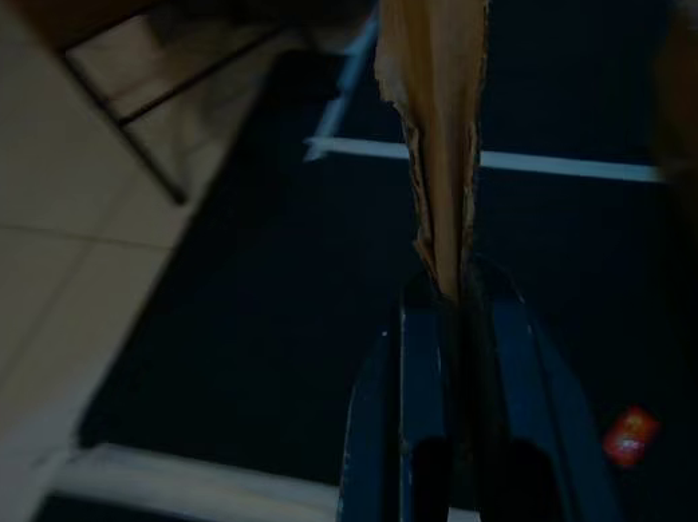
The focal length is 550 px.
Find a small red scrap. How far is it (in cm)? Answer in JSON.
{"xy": [630, 432], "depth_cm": 69.7}
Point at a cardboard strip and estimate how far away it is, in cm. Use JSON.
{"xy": [436, 62], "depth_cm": 9.6}
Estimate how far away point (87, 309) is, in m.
0.926
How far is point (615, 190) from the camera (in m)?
0.932
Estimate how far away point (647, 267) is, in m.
0.846
